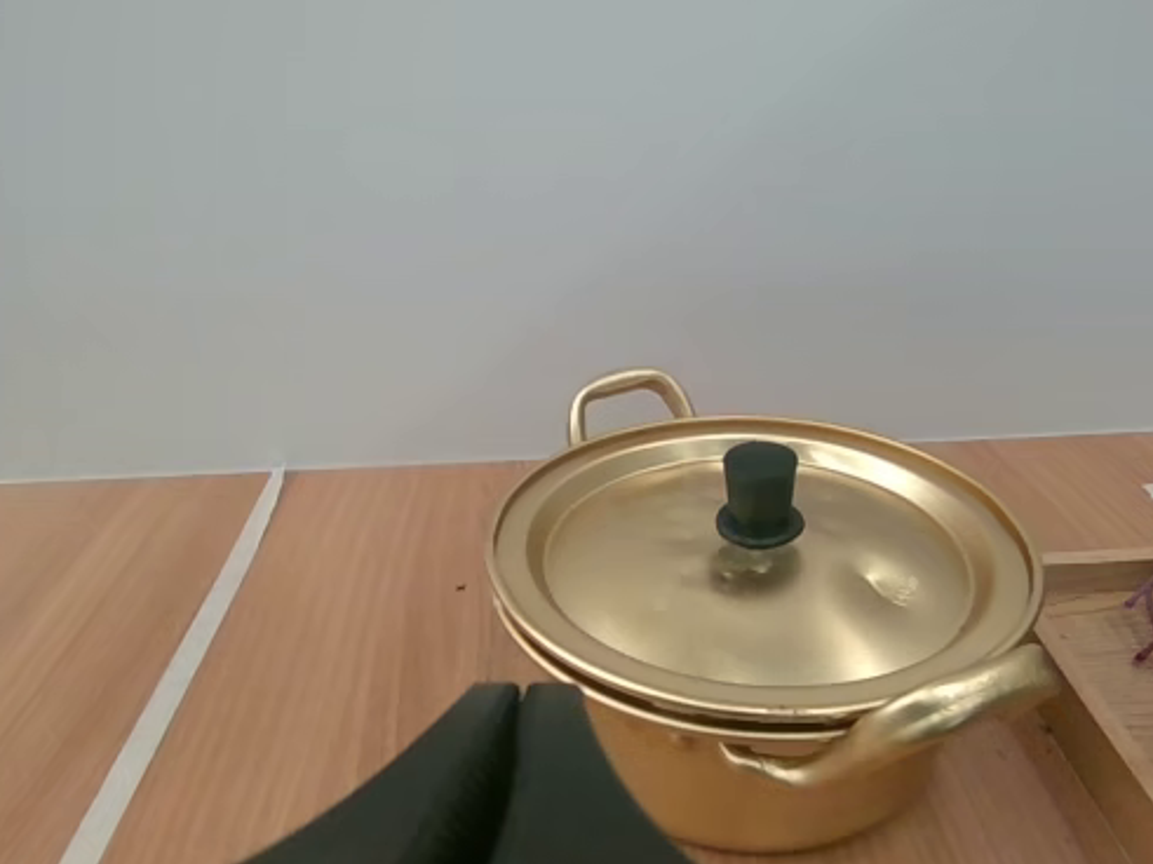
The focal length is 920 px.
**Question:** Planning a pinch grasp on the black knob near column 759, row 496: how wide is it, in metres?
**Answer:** About 0.020 m, judging by the image.

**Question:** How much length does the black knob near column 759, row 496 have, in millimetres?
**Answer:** I'd guess 32 mm.

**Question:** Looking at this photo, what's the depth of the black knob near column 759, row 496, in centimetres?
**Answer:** Close to 27.5 cm.

